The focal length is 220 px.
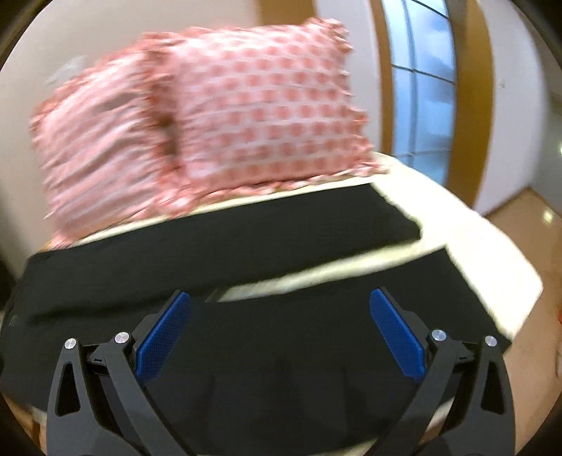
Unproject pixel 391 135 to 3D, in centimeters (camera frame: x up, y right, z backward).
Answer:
(31.4, 37.4, -61.5)

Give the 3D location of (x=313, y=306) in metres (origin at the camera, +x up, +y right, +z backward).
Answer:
(-0.077, 0.033, -0.207)

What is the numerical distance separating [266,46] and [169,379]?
531 mm

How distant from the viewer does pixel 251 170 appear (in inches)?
15.74

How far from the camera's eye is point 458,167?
106.3 cm

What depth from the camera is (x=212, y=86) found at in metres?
0.325

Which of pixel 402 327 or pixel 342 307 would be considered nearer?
pixel 402 327

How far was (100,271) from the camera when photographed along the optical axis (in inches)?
10.31

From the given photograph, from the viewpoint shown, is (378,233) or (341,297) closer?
(341,297)

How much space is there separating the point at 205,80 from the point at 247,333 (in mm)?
416

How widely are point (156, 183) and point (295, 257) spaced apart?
1.144 ft

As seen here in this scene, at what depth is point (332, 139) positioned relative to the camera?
1.283ft

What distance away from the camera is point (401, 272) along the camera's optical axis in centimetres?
21.8

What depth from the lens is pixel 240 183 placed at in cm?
41.5

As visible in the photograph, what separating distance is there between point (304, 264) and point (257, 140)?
0.808ft

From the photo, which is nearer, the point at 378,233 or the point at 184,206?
the point at 378,233

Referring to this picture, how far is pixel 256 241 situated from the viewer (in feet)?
0.949
